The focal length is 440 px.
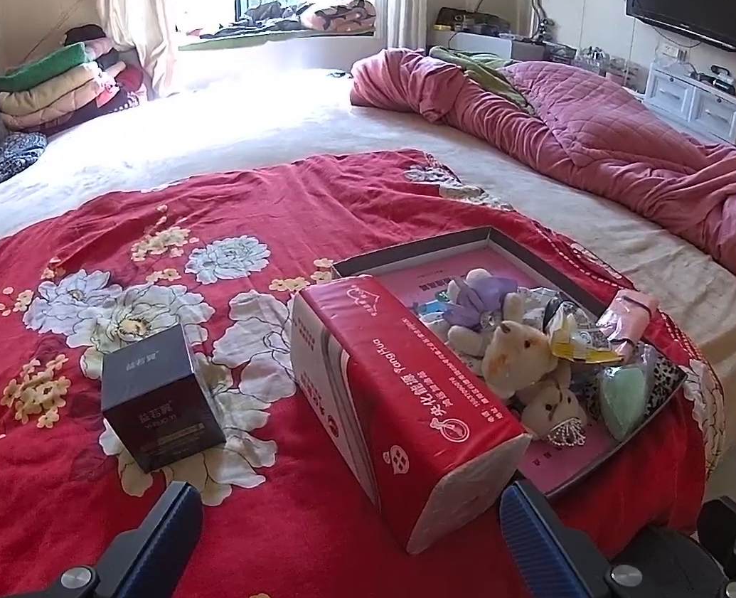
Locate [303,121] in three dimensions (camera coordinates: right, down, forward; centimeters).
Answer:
(-16.8, -48.4, 110.2)

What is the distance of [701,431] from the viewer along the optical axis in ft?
1.04

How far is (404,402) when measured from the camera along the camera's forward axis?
0.769 feet

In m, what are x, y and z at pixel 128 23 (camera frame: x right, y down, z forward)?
(-1.369, -1.713, 1.933)

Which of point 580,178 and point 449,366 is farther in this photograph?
point 580,178

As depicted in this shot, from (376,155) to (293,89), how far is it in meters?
0.96

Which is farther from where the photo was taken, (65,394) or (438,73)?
(438,73)

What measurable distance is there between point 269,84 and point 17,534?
183.6 centimetres

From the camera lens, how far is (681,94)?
5.043ft

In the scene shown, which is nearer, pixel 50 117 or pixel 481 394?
pixel 481 394

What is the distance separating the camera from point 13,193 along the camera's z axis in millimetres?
831

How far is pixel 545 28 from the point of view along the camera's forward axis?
243.6cm

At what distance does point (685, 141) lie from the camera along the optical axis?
2.639ft

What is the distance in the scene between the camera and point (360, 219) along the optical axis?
612 millimetres

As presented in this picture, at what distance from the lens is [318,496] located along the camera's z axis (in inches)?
10.83

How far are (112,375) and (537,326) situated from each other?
1.083ft

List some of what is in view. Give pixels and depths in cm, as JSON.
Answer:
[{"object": "red floral blanket", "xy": [75, 439], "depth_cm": 29.8}]

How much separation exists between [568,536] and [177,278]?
505mm
